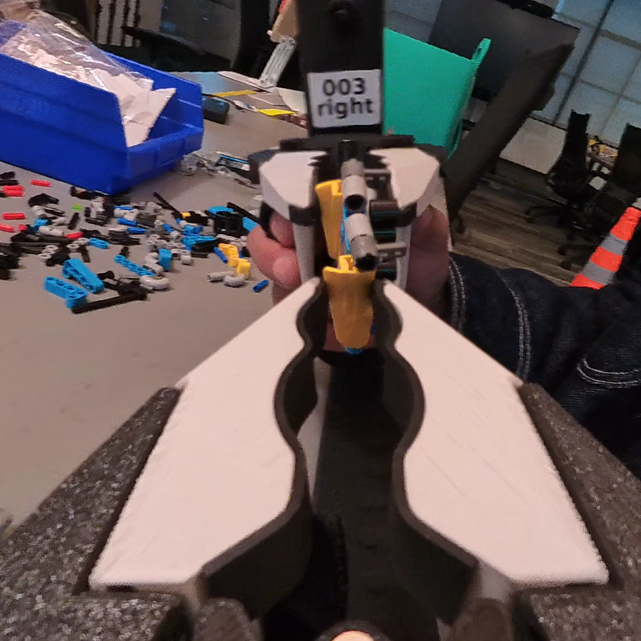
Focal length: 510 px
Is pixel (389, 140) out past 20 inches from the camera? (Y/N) N.
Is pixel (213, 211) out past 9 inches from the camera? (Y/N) Y.
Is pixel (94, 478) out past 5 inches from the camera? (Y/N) N.
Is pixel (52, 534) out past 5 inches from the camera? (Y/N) N.
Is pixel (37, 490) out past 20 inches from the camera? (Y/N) N.
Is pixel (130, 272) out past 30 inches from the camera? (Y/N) N.
